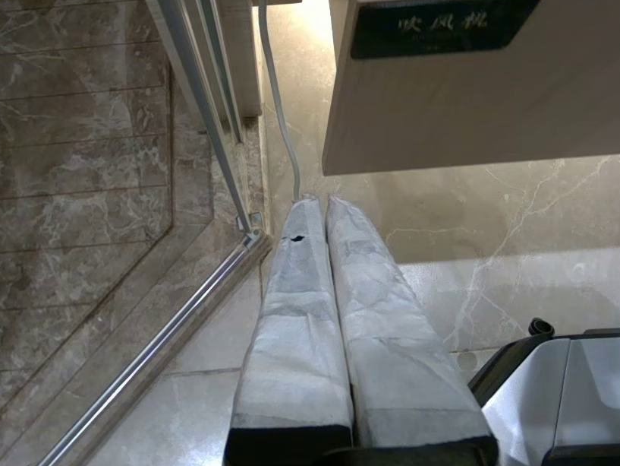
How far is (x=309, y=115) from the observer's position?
0.709 meters

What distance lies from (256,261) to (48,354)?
282 millimetres

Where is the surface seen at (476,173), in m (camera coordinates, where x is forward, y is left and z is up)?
(0.704, -0.228, 0.083)

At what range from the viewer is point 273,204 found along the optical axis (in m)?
0.664

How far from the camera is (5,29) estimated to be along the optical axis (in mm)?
704

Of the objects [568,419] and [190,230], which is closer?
[568,419]

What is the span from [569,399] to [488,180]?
0.362 m

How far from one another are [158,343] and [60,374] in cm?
12.7

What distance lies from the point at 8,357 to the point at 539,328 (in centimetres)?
60.0

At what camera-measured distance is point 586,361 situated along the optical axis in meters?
0.413

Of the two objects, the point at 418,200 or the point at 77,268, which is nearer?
the point at 77,268

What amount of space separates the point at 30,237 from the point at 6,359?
157 mm

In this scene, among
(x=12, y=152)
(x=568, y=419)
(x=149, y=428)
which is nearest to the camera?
(x=568, y=419)

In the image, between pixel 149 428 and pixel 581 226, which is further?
pixel 581 226

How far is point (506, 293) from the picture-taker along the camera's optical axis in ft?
2.173

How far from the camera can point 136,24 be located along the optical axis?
2.345ft

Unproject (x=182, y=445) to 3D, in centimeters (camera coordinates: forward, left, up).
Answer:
(57.9, 15.7, -25.5)

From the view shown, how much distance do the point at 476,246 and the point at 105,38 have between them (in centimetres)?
60.8

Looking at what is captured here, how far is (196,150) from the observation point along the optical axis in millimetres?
674

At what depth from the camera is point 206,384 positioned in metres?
0.600

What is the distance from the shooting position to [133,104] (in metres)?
0.686

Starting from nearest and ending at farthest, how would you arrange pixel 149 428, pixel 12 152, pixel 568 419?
pixel 568 419 → pixel 149 428 → pixel 12 152

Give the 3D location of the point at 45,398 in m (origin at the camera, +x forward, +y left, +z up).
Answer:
(0.566, 0.321, -0.199)
